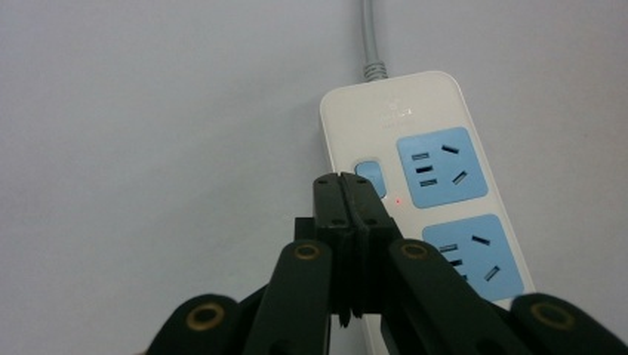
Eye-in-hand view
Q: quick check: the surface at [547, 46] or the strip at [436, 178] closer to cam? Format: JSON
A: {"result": "strip at [436, 178]"}
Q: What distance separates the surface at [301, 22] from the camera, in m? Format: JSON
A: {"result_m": 0.205}
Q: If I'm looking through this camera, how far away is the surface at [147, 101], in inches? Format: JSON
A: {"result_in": 7.6}
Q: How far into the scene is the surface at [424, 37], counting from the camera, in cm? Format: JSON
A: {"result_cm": 20.1}
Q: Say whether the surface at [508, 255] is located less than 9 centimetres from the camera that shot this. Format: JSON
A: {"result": false}
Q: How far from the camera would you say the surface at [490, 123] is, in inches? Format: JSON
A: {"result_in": 7.3}
